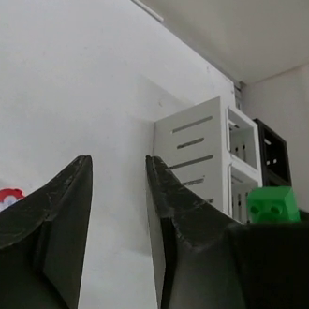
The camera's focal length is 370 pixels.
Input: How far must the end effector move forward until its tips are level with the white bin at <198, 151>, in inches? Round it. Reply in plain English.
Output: Depth-wise, along the approach, the white bin at <198, 151> lies in front of the fingers by 8 inches.
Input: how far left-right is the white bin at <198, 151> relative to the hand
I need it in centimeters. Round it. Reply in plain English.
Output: The arm's lateral step to align the jaws with the white bin at <198, 151> is 10 centimeters to the right.
